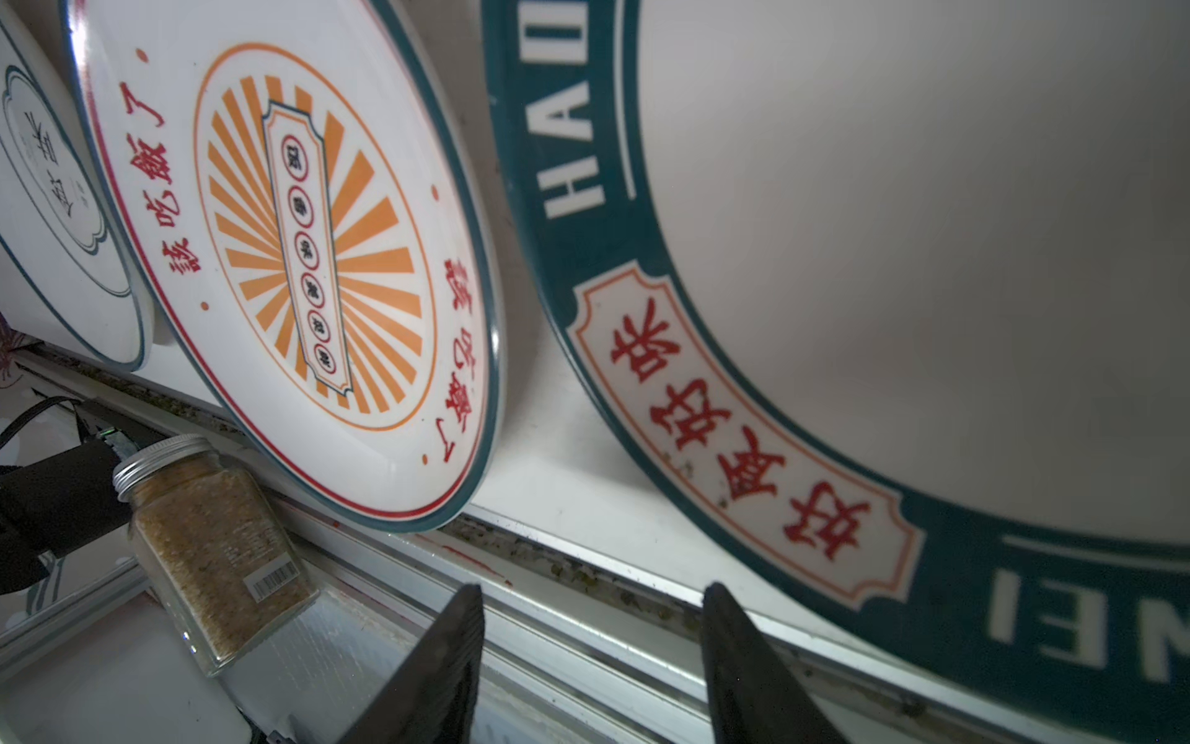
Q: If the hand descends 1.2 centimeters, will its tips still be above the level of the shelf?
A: Yes.
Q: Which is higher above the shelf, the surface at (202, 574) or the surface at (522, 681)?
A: surface at (202, 574)
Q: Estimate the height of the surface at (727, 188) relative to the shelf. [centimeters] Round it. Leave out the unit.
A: 0
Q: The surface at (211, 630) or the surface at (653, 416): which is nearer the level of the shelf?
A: surface at (653, 416)
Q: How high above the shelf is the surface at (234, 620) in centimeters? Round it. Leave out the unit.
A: 4
